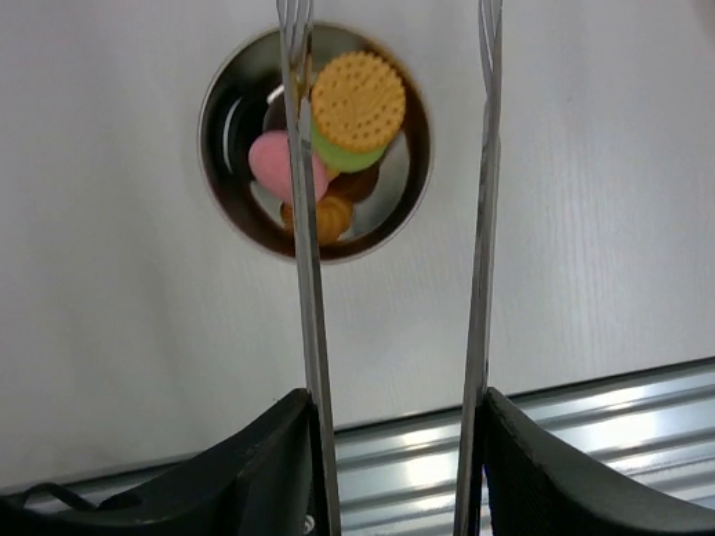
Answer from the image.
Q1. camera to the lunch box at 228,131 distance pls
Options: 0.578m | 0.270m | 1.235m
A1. 0.270m

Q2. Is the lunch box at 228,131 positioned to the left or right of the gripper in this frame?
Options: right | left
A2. left

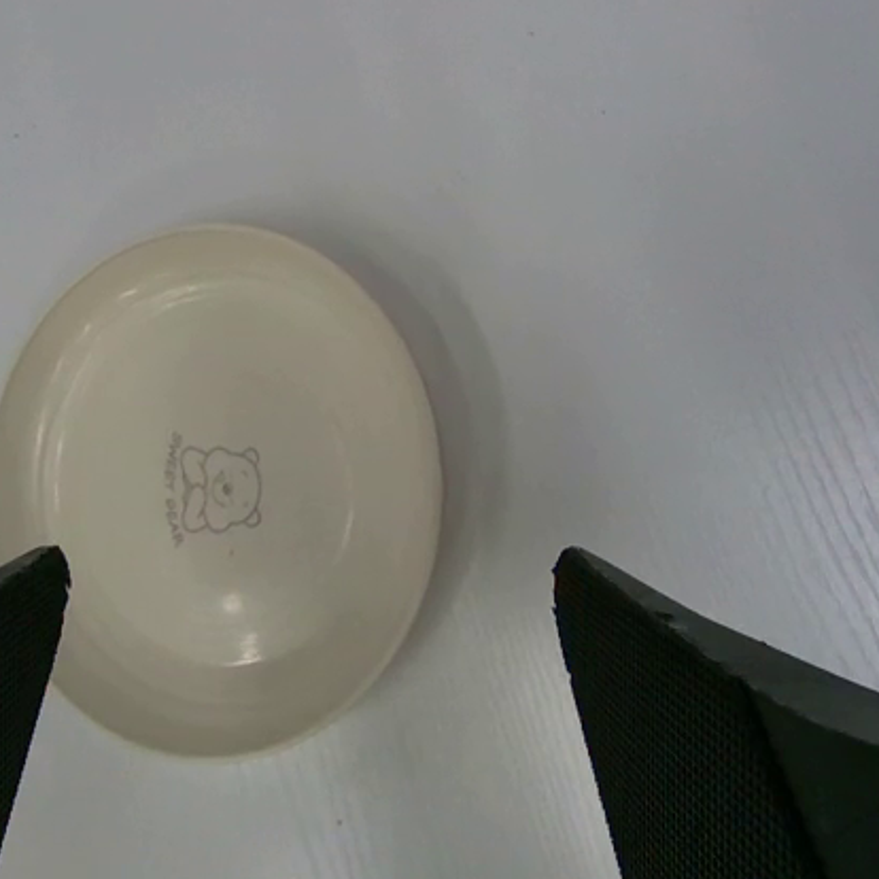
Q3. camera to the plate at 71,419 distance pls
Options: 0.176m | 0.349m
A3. 0.349m

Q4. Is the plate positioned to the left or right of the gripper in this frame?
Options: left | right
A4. left

